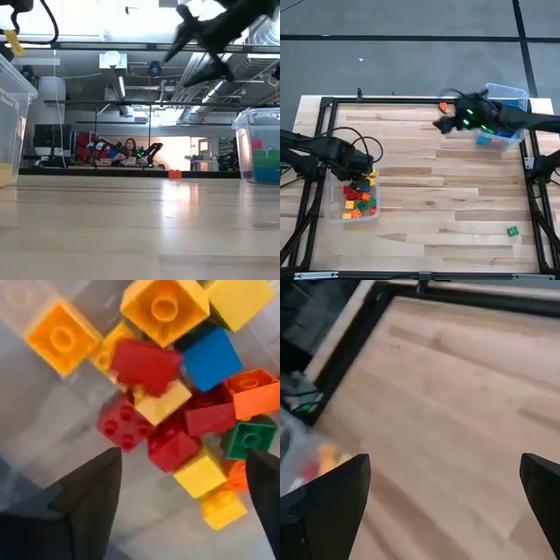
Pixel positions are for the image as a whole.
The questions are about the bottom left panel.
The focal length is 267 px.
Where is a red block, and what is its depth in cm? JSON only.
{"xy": [144, 365], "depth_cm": 15.0}
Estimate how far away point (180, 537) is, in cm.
28.1
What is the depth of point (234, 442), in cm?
18.6
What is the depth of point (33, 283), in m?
0.163
